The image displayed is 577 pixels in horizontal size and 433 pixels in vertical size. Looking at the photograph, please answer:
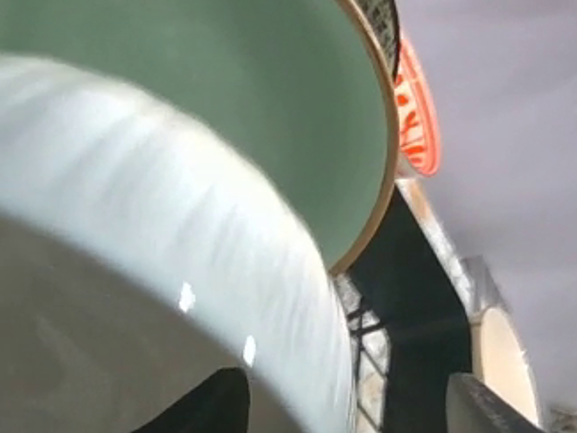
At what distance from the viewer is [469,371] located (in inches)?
13.57

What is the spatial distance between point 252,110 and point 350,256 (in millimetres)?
48

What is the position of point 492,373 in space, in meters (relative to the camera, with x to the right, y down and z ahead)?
(0.126, 0.097, 0.415)

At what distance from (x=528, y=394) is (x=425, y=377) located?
162 mm

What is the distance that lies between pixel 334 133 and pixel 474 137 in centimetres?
47.0

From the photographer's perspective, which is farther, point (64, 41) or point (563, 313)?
point (563, 313)

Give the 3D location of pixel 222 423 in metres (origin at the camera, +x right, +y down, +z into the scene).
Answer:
(-0.011, 0.036, 0.120)

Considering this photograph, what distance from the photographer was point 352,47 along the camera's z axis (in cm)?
16.6

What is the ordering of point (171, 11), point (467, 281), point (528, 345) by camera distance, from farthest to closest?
point (528, 345)
point (467, 281)
point (171, 11)

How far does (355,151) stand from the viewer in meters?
0.181

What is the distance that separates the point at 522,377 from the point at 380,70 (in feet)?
1.233

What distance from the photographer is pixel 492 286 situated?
70.4 centimetres

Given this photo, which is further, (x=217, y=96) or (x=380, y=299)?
(x=380, y=299)

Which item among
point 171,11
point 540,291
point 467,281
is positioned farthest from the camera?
point 540,291

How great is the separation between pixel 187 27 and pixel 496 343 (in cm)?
34.6

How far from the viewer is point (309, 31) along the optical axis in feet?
0.543

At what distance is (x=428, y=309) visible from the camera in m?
0.371

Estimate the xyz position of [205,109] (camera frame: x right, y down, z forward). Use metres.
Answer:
(-0.020, -0.026, 0.181)

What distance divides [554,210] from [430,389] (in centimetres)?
36.3

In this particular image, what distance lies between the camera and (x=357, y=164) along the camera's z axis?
0.602 ft

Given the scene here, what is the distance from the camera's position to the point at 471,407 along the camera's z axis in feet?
0.375

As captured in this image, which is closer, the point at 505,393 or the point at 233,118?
the point at 233,118

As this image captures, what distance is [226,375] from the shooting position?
13.2cm
